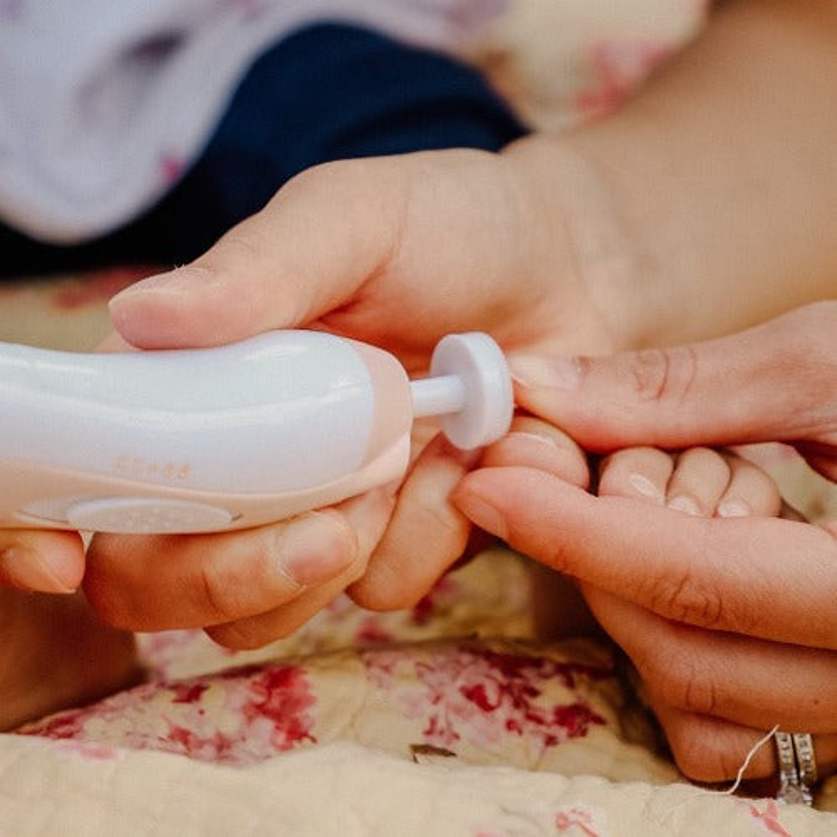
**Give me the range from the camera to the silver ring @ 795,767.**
0.373 m

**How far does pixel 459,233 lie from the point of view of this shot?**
0.420 m

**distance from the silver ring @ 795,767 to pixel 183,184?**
0.257 m

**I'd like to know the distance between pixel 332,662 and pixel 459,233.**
0.109 m

